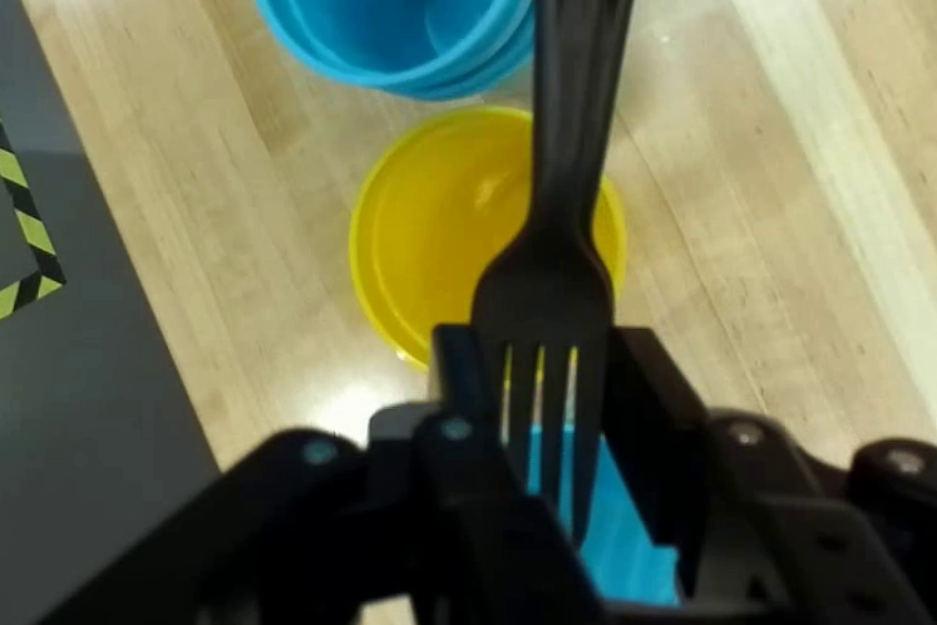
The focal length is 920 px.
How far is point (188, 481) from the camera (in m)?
1.676
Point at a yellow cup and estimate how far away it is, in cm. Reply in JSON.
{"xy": [427, 226], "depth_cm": 30.6}
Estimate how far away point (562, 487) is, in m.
0.169
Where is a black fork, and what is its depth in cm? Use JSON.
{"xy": [547, 291], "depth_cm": 16.9}
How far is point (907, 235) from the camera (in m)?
0.349
